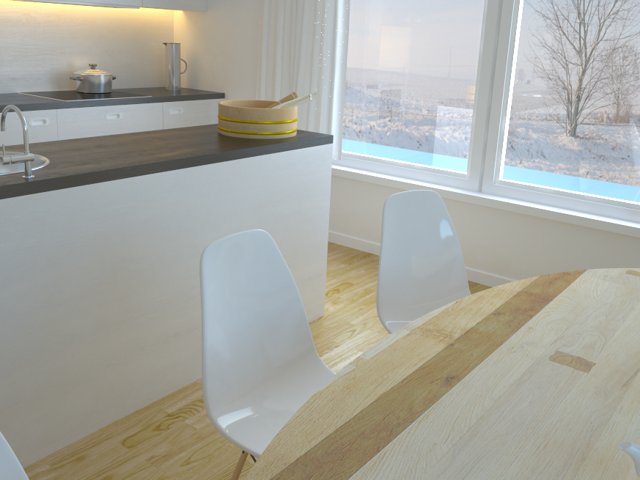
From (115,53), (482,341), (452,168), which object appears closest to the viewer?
(482,341)

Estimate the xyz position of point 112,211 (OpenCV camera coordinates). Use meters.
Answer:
(-0.71, -0.10, 2.22)

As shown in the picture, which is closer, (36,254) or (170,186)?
(36,254)

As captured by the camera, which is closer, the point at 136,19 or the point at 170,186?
the point at 170,186

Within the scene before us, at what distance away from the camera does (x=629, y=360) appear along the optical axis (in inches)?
59.4

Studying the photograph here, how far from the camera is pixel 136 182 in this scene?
2272mm

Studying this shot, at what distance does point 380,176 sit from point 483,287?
0.96m

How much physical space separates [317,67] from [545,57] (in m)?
1.47

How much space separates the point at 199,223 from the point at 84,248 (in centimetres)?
51

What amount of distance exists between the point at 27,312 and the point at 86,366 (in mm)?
326

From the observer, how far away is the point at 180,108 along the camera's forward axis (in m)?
4.64

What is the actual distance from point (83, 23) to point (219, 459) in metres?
3.47

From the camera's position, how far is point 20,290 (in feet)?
6.63

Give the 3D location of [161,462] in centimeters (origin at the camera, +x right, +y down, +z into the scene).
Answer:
(-53, 75, 224)

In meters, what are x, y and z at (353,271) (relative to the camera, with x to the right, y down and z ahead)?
(0.21, 0.20, 4.06)

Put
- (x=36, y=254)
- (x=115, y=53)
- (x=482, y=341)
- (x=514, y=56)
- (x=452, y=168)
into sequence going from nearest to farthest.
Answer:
(x=482, y=341), (x=36, y=254), (x=514, y=56), (x=452, y=168), (x=115, y=53)

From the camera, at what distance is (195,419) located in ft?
8.15

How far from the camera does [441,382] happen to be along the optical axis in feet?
4.53

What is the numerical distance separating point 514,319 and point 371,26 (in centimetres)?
292

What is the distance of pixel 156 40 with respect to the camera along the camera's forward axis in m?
5.04

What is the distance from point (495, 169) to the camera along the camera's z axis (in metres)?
3.82

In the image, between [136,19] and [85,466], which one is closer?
[85,466]

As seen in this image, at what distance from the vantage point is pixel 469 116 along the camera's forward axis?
3866 mm
